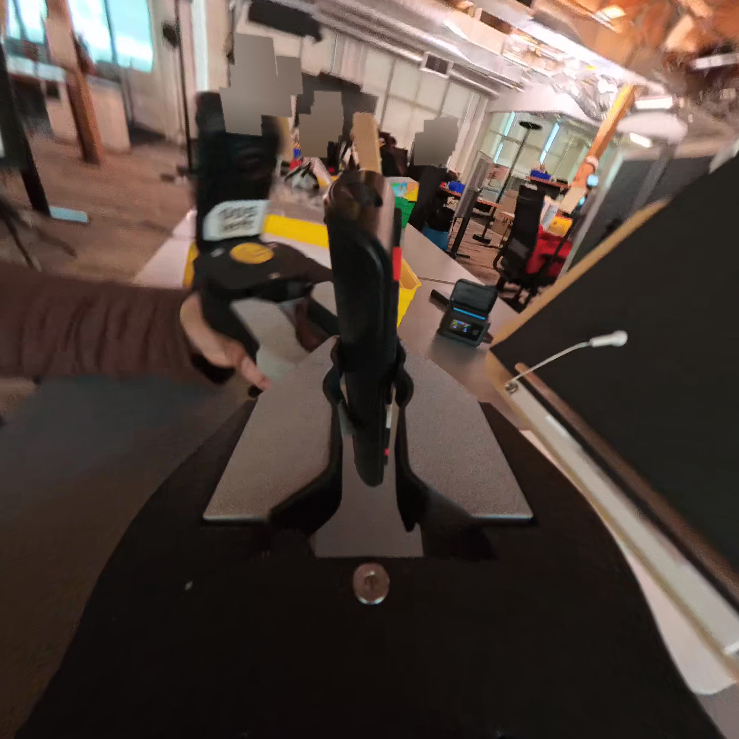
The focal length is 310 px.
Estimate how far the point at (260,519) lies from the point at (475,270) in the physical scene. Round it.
448 cm

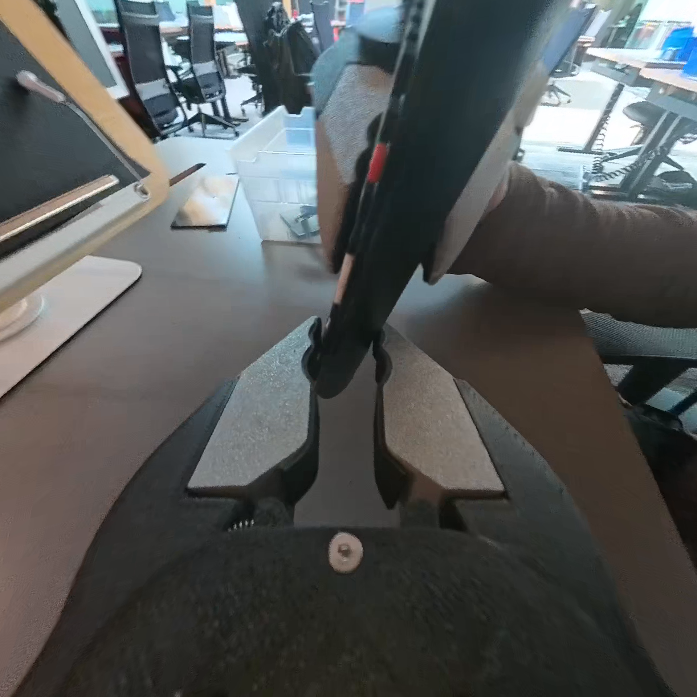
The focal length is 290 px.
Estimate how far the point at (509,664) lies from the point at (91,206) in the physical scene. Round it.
31 cm

